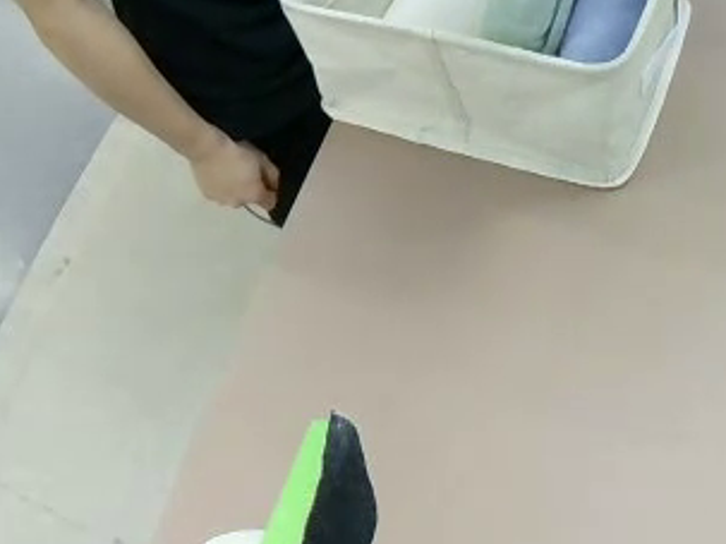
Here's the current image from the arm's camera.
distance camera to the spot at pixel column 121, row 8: 32.9 in
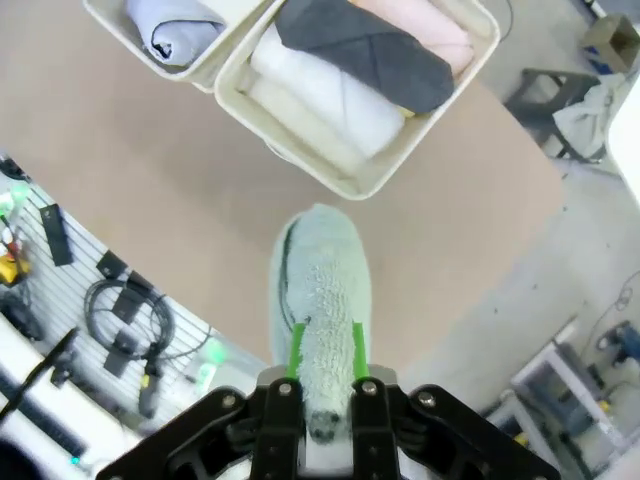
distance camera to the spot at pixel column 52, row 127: 19.4 in
